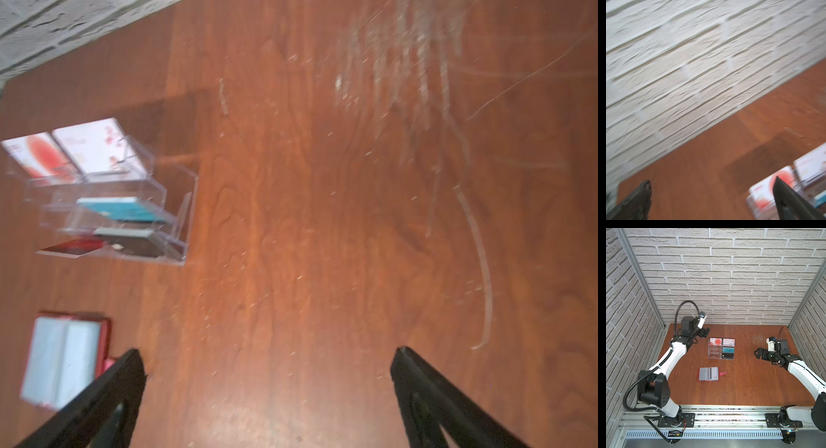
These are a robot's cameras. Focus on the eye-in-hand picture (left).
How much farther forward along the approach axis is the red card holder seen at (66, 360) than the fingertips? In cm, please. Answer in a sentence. The axial distance from the jaws to the red card holder seen at (66, 360) is 14.9 cm.
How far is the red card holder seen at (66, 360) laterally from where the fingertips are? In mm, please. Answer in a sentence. In the left-right direction, the red card holder seen at (66, 360) is displaced from the claw by 250 mm to the left.
